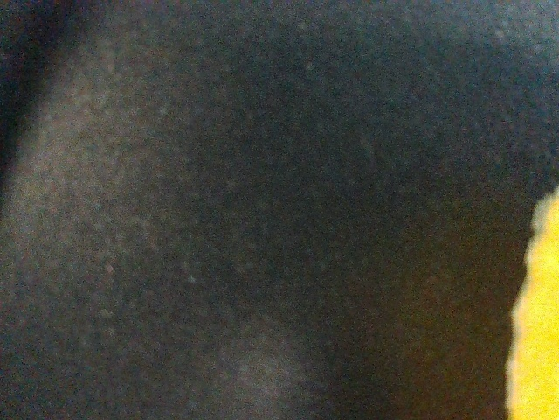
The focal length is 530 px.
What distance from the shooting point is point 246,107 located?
6.3 cm

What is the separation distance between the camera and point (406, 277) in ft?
0.207

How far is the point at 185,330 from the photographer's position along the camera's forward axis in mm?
64

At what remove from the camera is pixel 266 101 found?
0.207 ft

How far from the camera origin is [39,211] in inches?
2.51

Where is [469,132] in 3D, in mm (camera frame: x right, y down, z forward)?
(22, -9, 63)

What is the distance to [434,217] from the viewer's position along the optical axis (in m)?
0.063

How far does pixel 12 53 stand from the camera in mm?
63

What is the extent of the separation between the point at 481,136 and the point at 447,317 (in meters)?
0.022

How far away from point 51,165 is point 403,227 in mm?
42

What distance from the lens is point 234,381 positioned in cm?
6.3

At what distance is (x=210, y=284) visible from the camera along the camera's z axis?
2.50 inches

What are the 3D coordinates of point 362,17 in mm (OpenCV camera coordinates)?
(10, -23, 63)

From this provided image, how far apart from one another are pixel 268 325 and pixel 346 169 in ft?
0.068

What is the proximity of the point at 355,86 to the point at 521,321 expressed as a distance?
3.4cm

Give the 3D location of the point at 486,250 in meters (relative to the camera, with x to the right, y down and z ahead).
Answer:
(0.024, 0.005, 0.063)

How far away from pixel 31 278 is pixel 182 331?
0.75 inches

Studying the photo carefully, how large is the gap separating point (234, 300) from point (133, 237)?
1.4 centimetres
